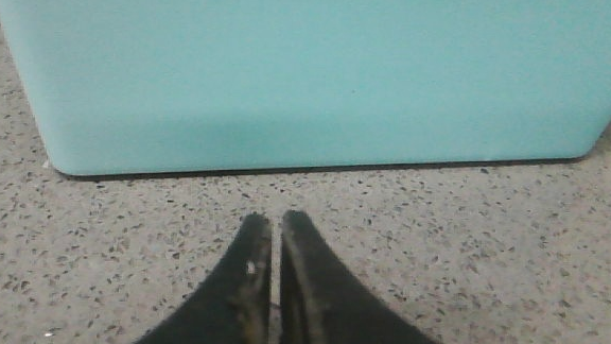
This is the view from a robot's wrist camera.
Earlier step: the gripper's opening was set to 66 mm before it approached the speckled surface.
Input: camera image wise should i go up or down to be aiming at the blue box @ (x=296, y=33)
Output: Up.
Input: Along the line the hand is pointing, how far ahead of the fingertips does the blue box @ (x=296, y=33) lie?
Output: 0.065 m.
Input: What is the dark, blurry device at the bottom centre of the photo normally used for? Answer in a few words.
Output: Grasping and picking up objects
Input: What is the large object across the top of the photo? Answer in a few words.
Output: A light turquoise box-like object
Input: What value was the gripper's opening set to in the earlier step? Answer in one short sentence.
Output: The gripper's opening was set to 66 mm.
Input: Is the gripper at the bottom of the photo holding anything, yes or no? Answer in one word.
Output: No
